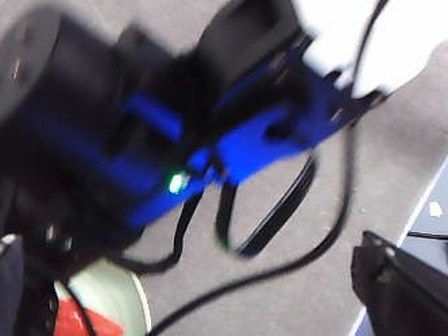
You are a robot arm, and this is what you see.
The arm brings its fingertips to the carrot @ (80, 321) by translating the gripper 70 mm to the left, 180 mm down and 210 mm forward.
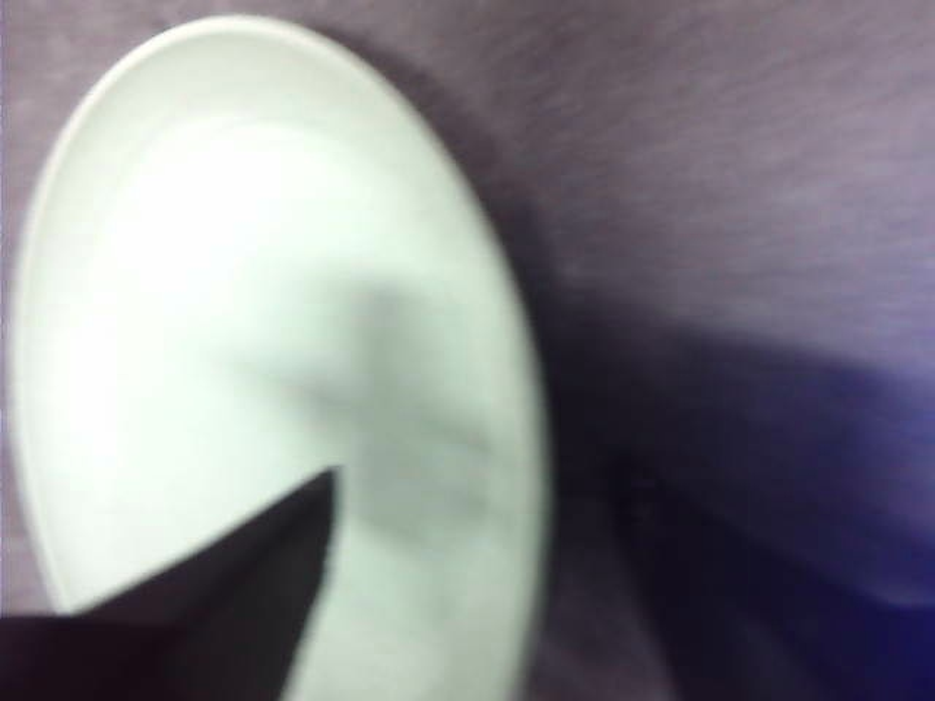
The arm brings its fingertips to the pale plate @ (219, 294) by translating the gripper 73 mm to the left, 21 mm up and 66 mm forward.
